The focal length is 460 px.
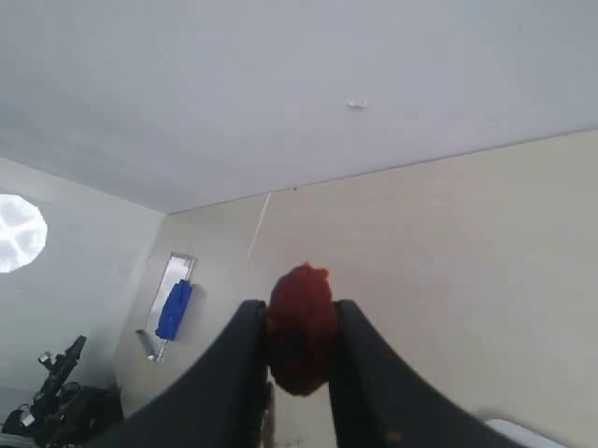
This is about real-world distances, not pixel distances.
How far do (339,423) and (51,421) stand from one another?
1286 millimetres

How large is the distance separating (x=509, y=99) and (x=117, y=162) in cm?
100.6

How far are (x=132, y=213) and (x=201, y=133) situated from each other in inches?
53.92

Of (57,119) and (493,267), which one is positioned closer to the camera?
(493,267)

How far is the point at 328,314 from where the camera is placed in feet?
0.327

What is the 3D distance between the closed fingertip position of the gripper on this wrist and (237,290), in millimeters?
801

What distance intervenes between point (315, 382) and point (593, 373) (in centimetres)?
26.8

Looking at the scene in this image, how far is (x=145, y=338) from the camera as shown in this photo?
145.6 centimetres

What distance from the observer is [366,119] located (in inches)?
18.11

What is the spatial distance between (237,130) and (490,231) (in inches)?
13.76

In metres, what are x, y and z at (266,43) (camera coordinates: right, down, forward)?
(-0.025, -0.130, 0.372)

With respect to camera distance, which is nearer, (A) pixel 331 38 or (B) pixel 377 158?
(A) pixel 331 38

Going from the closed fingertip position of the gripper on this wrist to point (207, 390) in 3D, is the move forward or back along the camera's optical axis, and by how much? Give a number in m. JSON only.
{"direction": "back", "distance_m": 0.044}

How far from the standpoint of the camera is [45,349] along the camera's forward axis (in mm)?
1742

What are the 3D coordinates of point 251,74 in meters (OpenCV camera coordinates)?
(-0.043, -0.125, 0.438)

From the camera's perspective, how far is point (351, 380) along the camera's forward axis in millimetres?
88

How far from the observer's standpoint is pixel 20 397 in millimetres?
1665

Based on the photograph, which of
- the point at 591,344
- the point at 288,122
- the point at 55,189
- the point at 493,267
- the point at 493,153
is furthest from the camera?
the point at 55,189

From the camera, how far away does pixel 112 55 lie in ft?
1.617

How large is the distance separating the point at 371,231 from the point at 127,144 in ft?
1.858

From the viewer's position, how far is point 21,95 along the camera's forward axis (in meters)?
0.778

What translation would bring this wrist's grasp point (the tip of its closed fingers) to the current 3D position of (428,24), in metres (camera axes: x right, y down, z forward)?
(0.083, -0.145, 0.171)

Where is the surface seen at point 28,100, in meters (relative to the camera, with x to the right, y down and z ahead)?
(-0.459, -0.180, 0.794)

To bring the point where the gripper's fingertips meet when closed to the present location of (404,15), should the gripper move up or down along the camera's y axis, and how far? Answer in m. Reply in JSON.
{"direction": "up", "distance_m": 0.150}

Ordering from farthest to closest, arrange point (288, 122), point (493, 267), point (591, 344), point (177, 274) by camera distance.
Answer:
1. point (177, 274)
2. point (288, 122)
3. point (493, 267)
4. point (591, 344)

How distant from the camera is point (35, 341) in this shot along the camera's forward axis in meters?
1.722

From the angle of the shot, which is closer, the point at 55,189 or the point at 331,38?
the point at 331,38
